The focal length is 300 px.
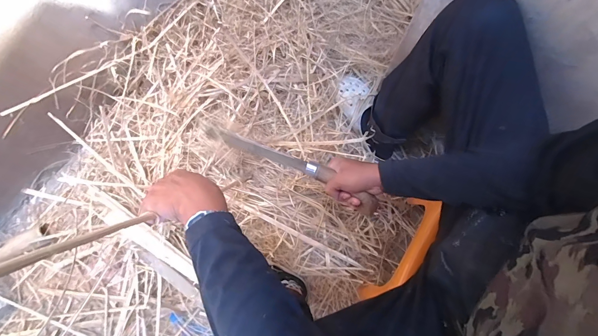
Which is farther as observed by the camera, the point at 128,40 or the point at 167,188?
the point at 128,40

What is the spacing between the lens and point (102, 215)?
70.0 cm

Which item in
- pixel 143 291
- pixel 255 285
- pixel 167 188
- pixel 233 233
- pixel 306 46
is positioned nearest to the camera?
pixel 255 285

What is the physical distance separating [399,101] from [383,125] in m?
0.091

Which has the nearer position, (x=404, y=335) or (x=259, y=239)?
(x=404, y=335)

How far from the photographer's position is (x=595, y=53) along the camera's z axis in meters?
0.405

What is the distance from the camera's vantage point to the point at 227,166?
79.7 centimetres

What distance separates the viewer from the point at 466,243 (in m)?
0.399

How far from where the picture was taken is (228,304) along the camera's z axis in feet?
0.924

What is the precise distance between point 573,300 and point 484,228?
156mm

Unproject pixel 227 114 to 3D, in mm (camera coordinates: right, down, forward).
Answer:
(-183, -136, 758)

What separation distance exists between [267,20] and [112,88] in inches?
18.16

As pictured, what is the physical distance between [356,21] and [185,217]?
2.565 ft

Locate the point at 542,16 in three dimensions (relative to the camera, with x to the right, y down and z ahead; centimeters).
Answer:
(34.0, -21.1, 41.3)

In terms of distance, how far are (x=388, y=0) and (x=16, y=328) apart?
1344 mm

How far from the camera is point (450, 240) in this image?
42.8cm

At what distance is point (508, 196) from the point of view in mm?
401

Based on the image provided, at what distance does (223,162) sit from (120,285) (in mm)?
406

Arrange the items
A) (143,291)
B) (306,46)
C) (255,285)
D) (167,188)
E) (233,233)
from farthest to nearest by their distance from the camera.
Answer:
(306,46) → (143,291) → (167,188) → (233,233) → (255,285)

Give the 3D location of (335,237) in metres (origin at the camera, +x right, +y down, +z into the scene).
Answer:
(0.093, 0.173, 0.742)

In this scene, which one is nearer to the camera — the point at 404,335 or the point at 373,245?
the point at 404,335

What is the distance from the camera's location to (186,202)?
1.147 ft

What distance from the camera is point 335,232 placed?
2.442ft
